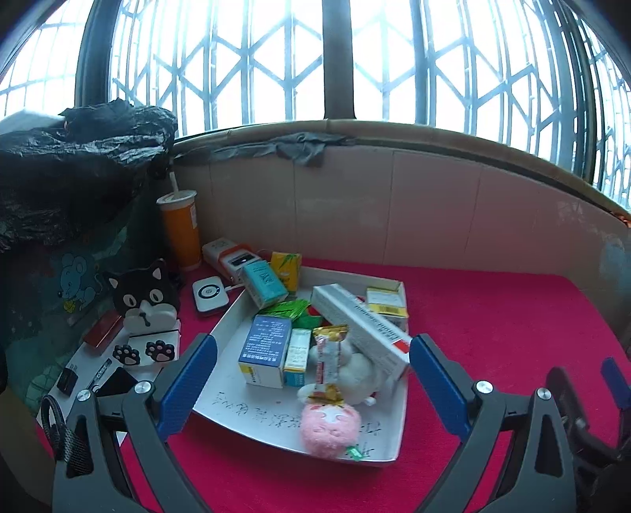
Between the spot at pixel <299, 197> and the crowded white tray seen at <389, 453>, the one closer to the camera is the crowded white tray seen at <389, 453>.
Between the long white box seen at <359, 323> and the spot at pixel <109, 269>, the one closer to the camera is the long white box seen at <359, 323>.
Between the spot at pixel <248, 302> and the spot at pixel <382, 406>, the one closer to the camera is the spot at pixel <382, 406>.
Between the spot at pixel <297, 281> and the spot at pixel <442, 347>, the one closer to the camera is the spot at pixel <442, 347>.
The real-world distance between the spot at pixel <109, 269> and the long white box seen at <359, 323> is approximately 474 millimetres.
